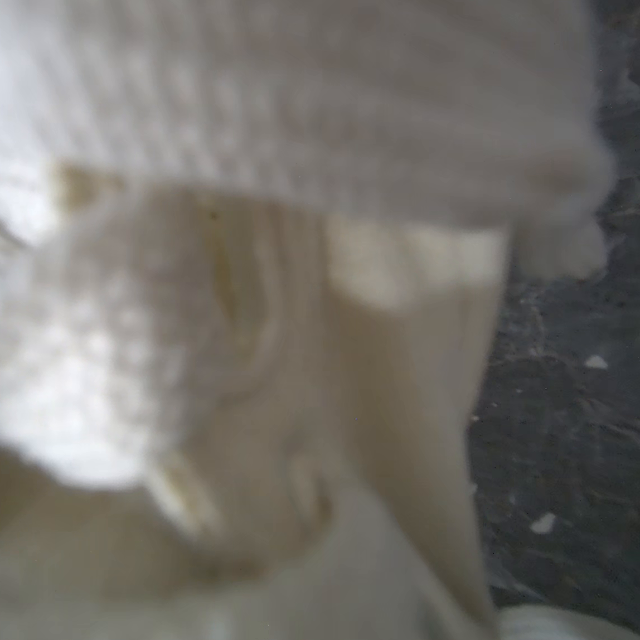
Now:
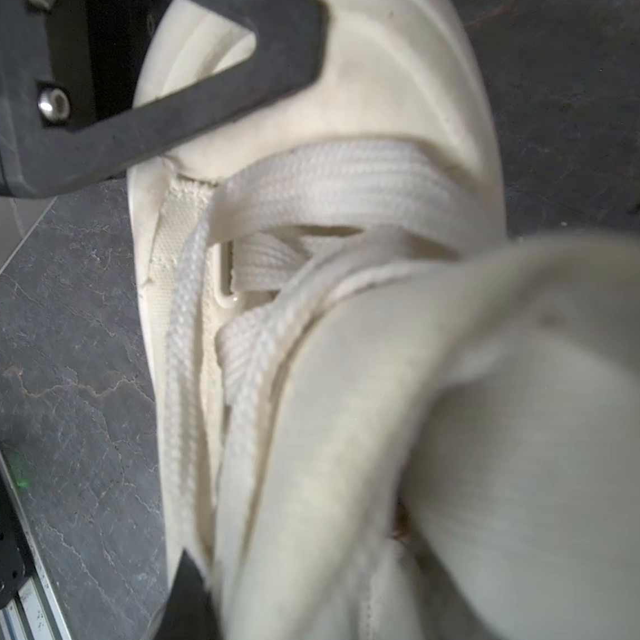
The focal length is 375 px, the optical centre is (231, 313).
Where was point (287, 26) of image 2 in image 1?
out of view
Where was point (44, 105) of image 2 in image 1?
out of view
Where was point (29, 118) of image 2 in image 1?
out of view
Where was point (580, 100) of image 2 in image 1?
out of view
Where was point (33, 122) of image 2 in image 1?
out of view
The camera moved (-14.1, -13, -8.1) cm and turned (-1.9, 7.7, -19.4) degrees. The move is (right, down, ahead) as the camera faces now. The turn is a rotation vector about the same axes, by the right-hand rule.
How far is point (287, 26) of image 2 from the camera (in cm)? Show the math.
Match in image 1: out of view, so can't triangulate
Depth by eye ~ 7.9 cm
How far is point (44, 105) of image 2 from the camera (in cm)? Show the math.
Match in image 1: out of view, so can't triangulate
Depth by eye ~ 8.7 cm
